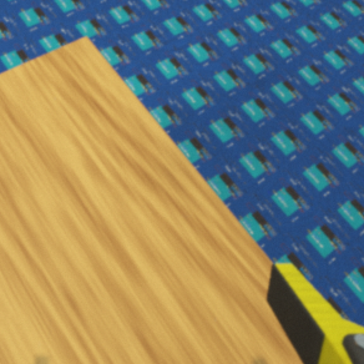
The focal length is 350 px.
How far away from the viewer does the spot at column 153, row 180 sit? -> Roughly 24.8 centimetres from the viewpoint.
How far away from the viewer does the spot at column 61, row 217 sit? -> Roughly 22.2 centimetres from the viewpoint.
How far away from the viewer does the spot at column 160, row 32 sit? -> Roughly 147.5 centimetres from the viewpoint.
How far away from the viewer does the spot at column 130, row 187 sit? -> Roughly 24.1 centimetres from the viewpoint.
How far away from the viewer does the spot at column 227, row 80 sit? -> Roughly 145.7 centimetres from the viewpoint.
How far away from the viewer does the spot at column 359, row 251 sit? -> Roughly 129.6 centimetres from the viewpoint.
